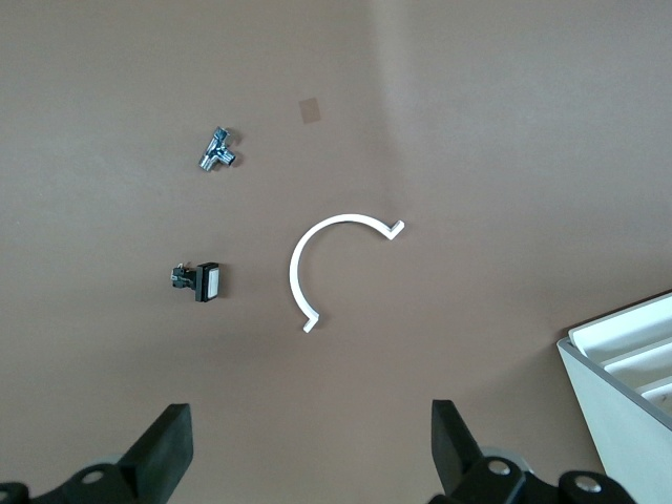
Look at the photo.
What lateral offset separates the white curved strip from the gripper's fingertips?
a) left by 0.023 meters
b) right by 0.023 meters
b
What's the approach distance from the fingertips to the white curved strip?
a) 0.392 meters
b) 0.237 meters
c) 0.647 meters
a
